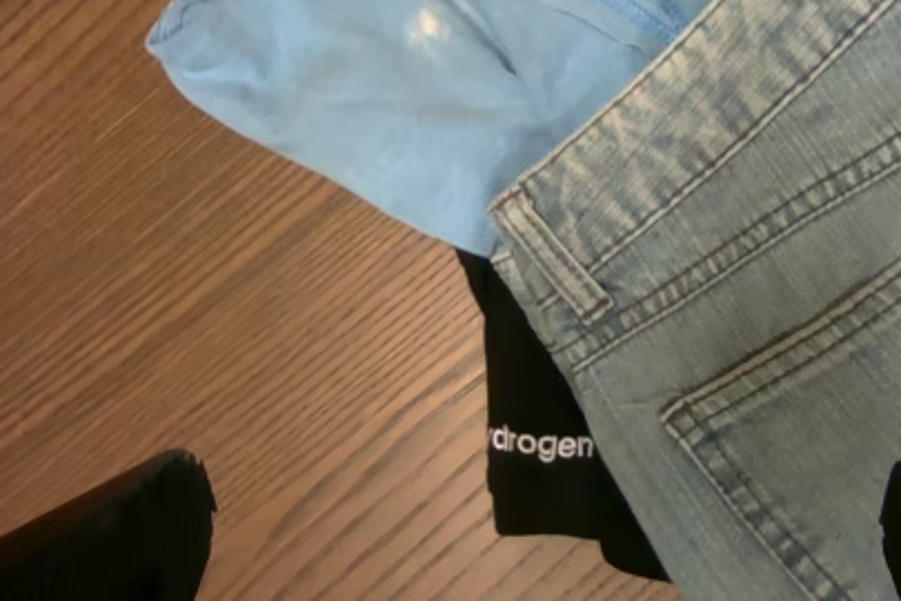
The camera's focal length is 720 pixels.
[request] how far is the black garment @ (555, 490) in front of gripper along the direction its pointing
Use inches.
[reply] 4.9in
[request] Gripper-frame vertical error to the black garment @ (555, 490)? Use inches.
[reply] 4.8in down
